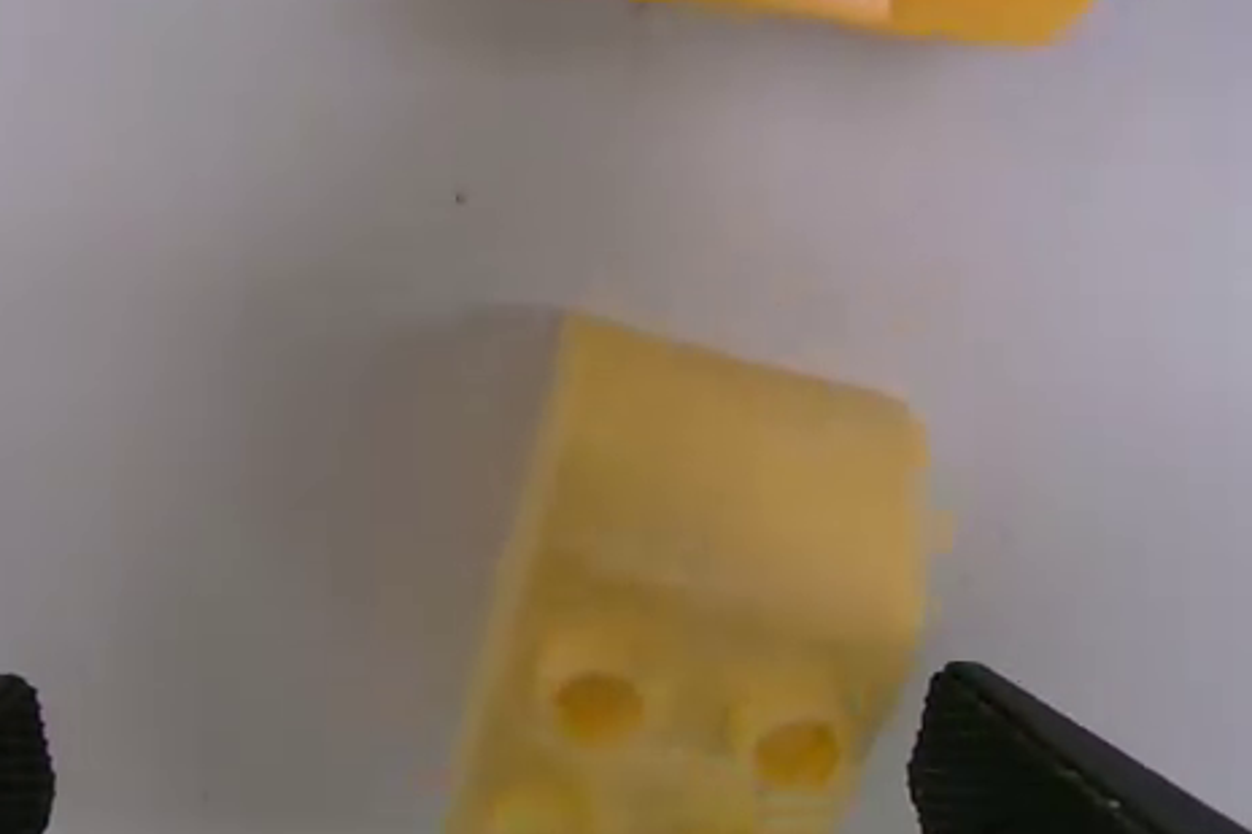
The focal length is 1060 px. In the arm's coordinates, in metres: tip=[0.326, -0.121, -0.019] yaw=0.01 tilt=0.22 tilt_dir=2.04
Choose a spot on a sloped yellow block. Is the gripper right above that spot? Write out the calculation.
Sloped yellow block: at (700, 584)
Going straight down, the gripper lands at: (484, 729)
Offset right in the image ≈ 0.017 m
Offset up in the image ≈ 0.020 m
Image right, in the arm's axes = (cos(yaw), sin(yaw)) = (cos(0.01), sin(0.01)) = (1.000, 0.010)
Image up, in the arm's axes = (-sin(yaw), cos(yaw)) = (-0.010, 1.000)
Move = offset right * image right + offset up * image up = 0.017 * (1.000, 0.010) + 0.020 * (-0.010, 1.000) = (0.017, 0.020) m
Target = tip + move = (0.326, -0.121) + (0.017, 0.020) = (0.343, -0.101) m
Distance to move = sqrt(0.017^2 + 0.020^2) = 0.026 m
Lined up (within 0.02 m)? 0.026 >= 0.02, so no
